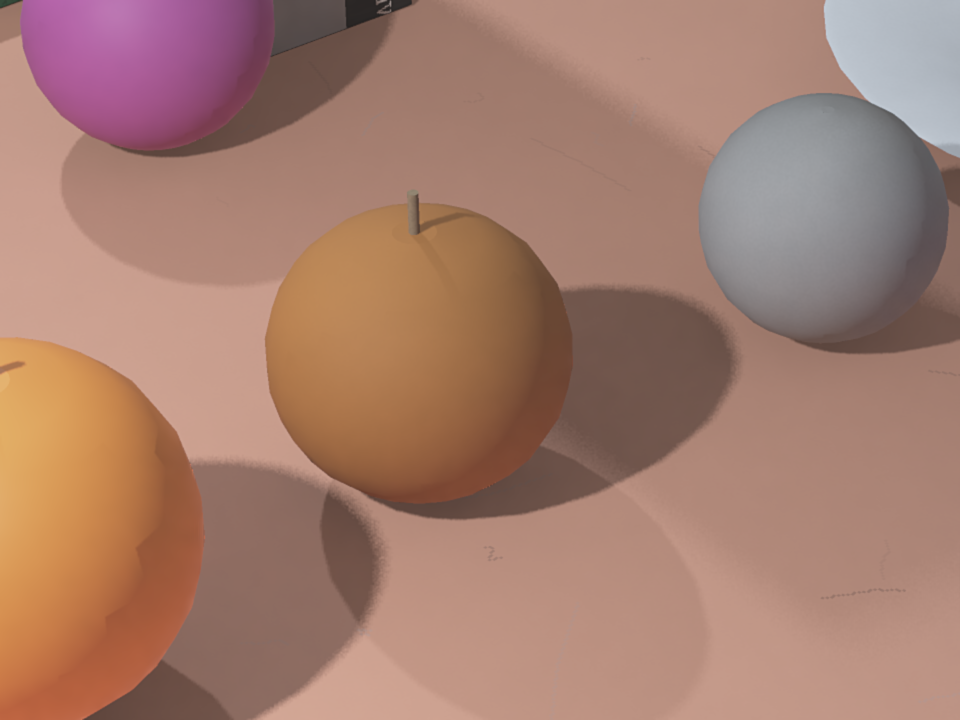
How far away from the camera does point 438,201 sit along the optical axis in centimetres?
85.3

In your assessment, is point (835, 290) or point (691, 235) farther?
point (691, 235)

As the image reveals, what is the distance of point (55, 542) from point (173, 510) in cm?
3.0

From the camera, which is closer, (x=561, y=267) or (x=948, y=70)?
(x=561, y=267)

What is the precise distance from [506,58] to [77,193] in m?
0.132

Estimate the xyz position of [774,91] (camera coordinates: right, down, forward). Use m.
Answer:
(0.080, -0.073, 0.896)

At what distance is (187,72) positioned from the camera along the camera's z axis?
840 millimetres

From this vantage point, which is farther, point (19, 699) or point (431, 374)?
point (431, 374)

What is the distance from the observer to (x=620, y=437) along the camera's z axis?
2.507 ft

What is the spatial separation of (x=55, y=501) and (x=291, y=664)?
0.272 feet

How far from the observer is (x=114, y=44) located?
2.738 feet

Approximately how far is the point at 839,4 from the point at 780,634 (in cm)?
25.8

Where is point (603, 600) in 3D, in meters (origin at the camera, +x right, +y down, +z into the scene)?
(0.027, 0.052, 0.714)

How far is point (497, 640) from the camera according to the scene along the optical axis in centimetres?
70.4

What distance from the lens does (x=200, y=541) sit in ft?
2.205

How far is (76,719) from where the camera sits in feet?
2.185

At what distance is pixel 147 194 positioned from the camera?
0.859 metres
